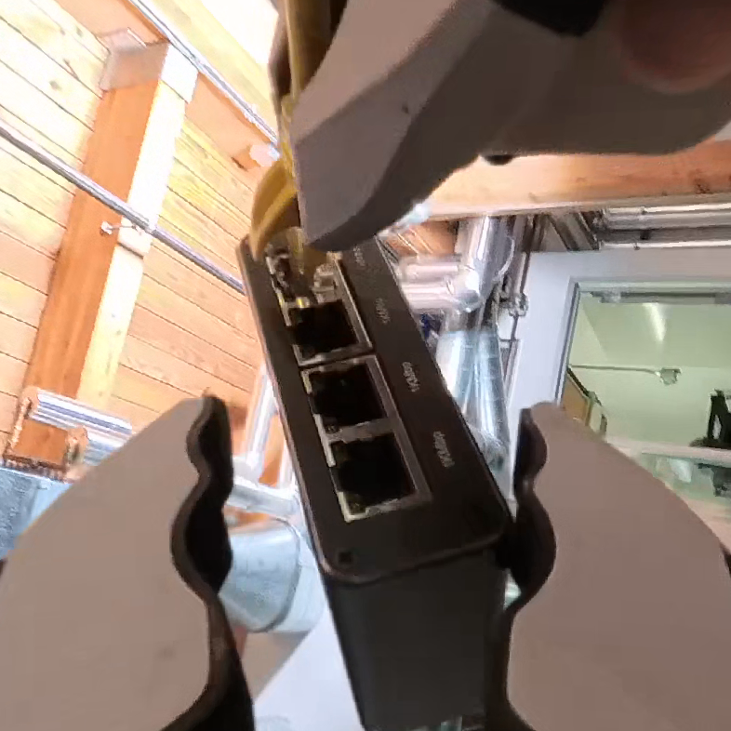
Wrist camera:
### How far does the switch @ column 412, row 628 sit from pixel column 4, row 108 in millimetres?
2927 mm

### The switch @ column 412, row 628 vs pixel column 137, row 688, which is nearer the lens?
pixel column 137, row 688

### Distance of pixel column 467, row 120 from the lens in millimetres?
95 mm

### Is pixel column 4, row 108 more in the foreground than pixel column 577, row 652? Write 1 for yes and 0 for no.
0

